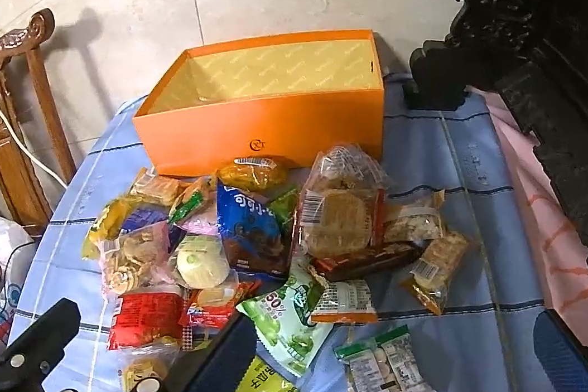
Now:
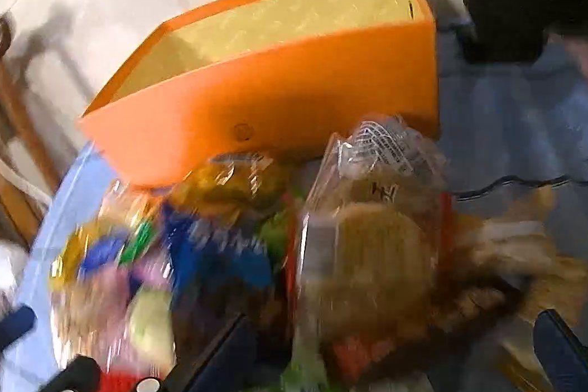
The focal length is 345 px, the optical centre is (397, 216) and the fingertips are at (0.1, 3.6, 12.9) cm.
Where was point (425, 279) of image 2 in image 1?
[367, 234]
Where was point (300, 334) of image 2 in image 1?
[295, 260]
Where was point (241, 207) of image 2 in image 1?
[254, 193]
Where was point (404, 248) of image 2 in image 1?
[356, 214]
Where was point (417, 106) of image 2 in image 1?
[369, 139]
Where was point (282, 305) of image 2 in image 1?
[283, 246]
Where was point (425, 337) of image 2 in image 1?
[366, 261]
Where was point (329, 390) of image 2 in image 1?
[312, 288]
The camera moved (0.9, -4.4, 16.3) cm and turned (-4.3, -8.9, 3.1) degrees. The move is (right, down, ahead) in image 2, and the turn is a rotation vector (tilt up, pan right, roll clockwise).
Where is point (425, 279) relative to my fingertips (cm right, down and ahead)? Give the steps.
In image 1: (367, 234)
Lens distortion: small
Corrected for the turn = (367, 234) rotated by (4.3, 8.9, -3.1) degrees = (421, 208)
Disparity in y = 208 - 279 = -71 px
Pixels from centre = 208 - 216 = -8 px
Depth = (focal length × move down - pixels from centre × move ahead) / disparity = (345 × (-4.4) - (-8) × 16.3) / (-71) = (-1518 - (-130.4)) / (-71) = -1387.6 / (-71) = 19.5 cm
Right of the camera = (x - centre x) × depth / focal length = (425 - 397) × 19.5 / 345 = 1.6 cm
Down from the camera = (y - centre y) × depth / focal length = (279 - 216) × 19.5 / 345 = 3.6 cm
Offset = (right, down, depth) - fingertips = (1.6, 3.6, 19.5) - (0.1, 3.6, 12.9) = (1.5, 0.0, 6.6) cm
Is that point where the fingertips would close? no
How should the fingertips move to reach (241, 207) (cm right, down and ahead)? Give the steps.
In image 1: (254, 193)
Lens distortion: small
Corrected for the turn = (254, 193) rotated by (4.3, 8.9, -3.1) degrees = (311, 175)
Disparity in x = 311 - 241 = 70 px
Pixels from centre = 311 - 397 = -86 px
Depth = (focal length × move right - pixels from centre × move ahead) / disparity = (345 × 0.9 - (-86) × 16.3) / 70 = (310.5 - (-1401.8)) / 70 = 1712.3 / 70 = 24.5 cm
Right of the camera ≈ -11.9 cm
Down from the camera ≈ -0.7 cm
Offset = (right, down, depth) - fingertips = (-11.9, -0.7, 24.5) - (0.1, 3.6, 12.9) = (-12.0, -4.3, 11.6) cm
Is that point where the fingertips would close? no
